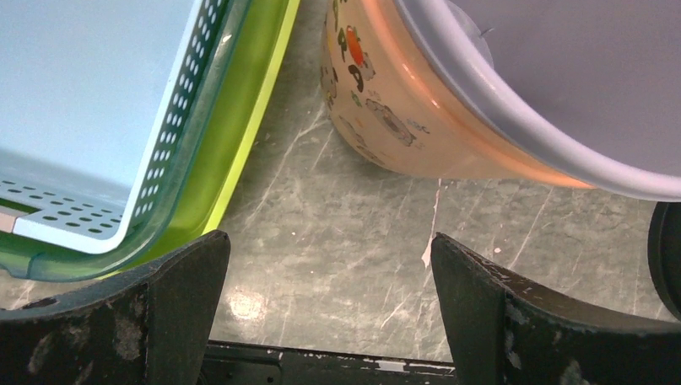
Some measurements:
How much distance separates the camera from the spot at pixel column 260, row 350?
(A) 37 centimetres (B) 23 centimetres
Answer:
(A)
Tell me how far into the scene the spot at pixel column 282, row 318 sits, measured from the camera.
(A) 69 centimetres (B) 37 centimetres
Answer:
(B)
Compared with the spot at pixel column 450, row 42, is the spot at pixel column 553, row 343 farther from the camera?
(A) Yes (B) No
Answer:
(B)
